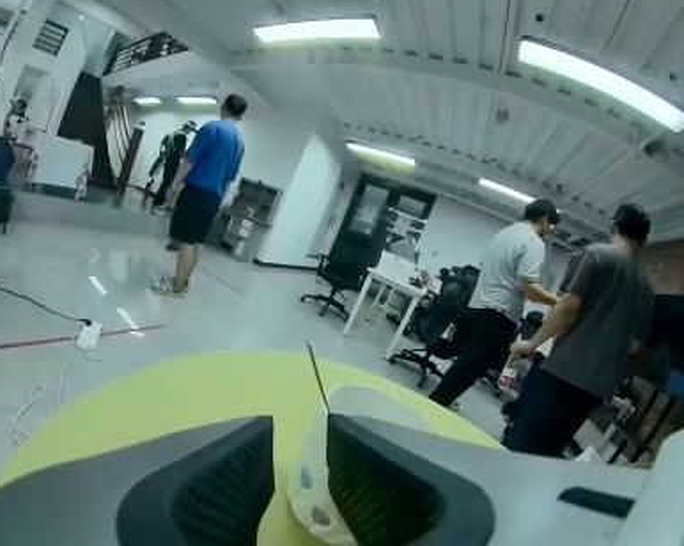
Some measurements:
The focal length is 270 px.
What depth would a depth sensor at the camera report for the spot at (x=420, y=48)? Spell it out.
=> Two hundred thirty-four centimetres
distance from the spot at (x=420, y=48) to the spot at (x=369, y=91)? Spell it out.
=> One hundred thirty-three centimetres
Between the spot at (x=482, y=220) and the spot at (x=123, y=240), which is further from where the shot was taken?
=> The spot at (x=482, y=220)
